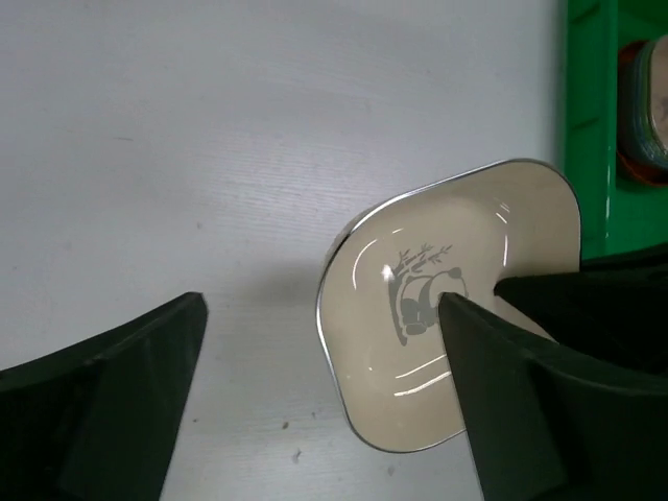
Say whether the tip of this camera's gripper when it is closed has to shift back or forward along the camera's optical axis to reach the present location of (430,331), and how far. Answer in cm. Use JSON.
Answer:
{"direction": "forward", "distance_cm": 8.6}

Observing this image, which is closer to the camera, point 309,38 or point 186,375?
point 186,375

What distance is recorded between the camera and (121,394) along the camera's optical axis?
0.093 m

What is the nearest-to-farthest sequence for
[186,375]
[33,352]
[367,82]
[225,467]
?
[186,375] < [33,352] < [225,467] < [367,82]

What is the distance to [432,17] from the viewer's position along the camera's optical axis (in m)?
0.399

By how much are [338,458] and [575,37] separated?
49.9cm

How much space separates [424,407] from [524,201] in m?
0.124

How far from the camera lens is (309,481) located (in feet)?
1.090

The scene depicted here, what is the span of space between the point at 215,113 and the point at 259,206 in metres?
0.080

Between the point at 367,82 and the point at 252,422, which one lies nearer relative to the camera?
the point at 252,422

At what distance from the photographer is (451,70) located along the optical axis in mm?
403

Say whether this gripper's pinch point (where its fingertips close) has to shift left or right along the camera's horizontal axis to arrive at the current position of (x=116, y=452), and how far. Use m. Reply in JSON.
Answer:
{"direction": "left", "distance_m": 0.044}

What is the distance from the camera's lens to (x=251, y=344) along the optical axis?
321 mm

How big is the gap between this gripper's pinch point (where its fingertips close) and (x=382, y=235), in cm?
7.4

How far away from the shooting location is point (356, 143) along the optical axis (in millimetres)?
362

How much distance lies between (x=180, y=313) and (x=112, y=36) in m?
0.275

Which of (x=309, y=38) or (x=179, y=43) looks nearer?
(x=179, y=43)

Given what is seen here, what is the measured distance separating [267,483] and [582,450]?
0.310 metres

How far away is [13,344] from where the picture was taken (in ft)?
0.874

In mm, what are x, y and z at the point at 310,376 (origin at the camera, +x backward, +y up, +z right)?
(-337, -99, -22)

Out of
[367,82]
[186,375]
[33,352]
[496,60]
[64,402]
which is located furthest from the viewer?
[496,60]

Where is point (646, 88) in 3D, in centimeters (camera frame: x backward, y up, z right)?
(-42.2, 17.5, 32.3)

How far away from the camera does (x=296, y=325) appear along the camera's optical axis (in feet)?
1.099

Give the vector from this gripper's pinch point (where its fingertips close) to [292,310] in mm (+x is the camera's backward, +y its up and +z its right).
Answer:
(-185, -28, -30)

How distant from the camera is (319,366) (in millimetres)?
340

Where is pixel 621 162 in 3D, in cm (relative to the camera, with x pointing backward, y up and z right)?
(-45.5, 10.6, 32.1)

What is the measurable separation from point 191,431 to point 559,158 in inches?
17.83
